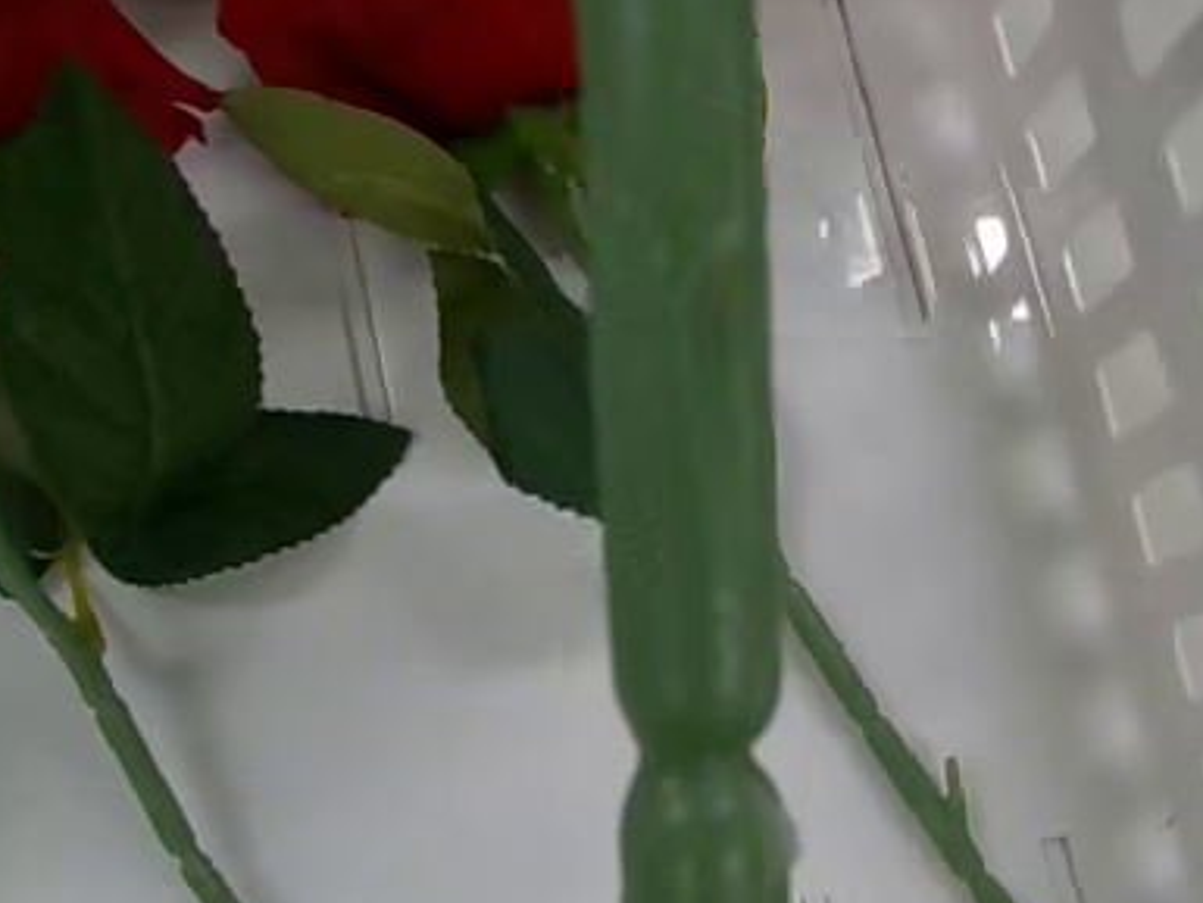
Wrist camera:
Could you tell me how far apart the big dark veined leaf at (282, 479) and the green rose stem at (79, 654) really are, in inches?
1.8 in.

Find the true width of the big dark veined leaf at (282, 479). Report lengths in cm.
1.9 cm.

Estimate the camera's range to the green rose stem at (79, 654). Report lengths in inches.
8.3 in.

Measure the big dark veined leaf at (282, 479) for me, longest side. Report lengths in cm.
4.8 cm.

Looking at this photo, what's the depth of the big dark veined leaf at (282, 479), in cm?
21.9 cm.

